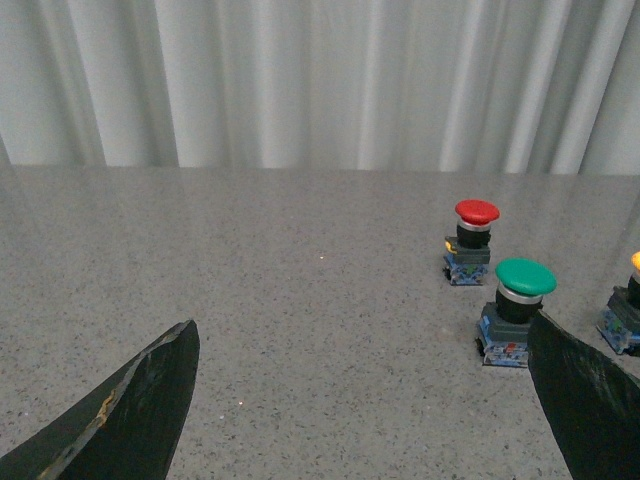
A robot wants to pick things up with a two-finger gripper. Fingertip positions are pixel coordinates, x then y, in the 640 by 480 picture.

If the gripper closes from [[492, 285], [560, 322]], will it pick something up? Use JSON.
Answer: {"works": true}

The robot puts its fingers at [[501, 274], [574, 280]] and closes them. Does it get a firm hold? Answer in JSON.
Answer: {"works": false, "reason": "misses"}

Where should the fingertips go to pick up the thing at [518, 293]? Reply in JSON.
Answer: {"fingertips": [[475, 305], [555, 309]]}

